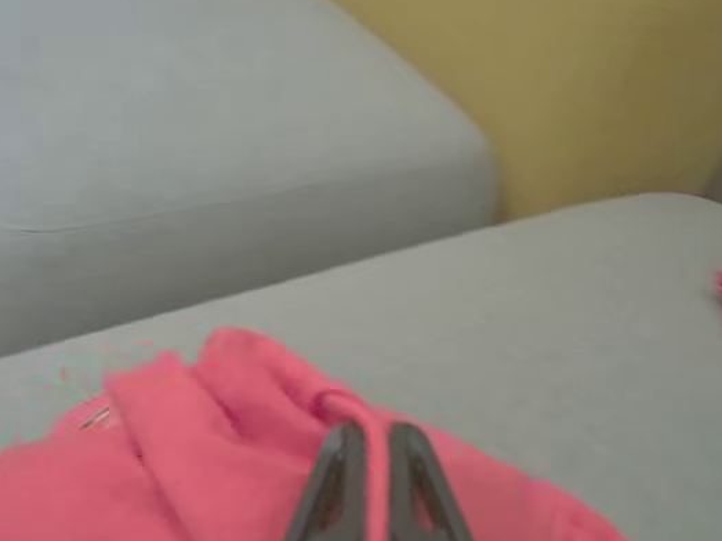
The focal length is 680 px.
Estimate the true distance between the point at (717, 6) and the point at (21, 188). Measure in centimeters. 64.2 centimetres
Estimate the real-world distance between the point at (677, 166) and the point at (684, 356). Measure in centimeters. 39.7 centimetres
How distant is the point at (648, 235) from the point at (3, 283)? Measure in centimeters. 54.5 centimetres
From the camera's point of view, is the point at (3, 283) or the point at (64, 111) farther away? The point at (64, 111)
What depth would a depth sensor at the camera report for the point at (21, 188)? Measure in centimeters. 55.4 centimetres
Of the point at (684, 356) and the point at (677, 166), which lies nearer to the camera? The point at (684, 356)
